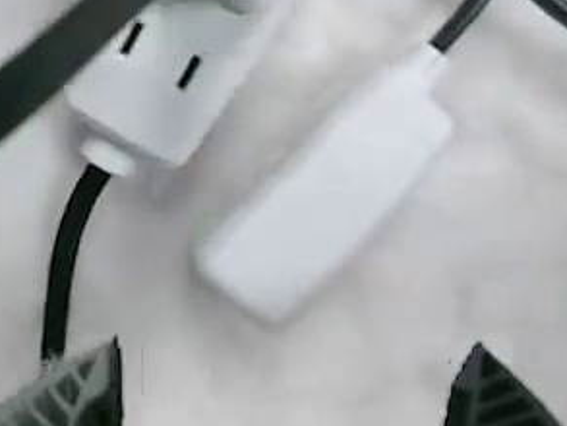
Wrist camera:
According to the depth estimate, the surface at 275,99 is 0.17 m from the camera.
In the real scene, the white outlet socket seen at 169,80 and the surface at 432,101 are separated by 0.05 m, point to point.
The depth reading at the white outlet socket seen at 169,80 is 0.16 m.
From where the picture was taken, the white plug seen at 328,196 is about 0.17 m away.
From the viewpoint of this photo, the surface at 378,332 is 0.19 m away.
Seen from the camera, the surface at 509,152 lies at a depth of 0.18 m.
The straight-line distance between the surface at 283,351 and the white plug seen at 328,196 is 0.04 m.
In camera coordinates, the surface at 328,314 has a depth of 0.19 m.
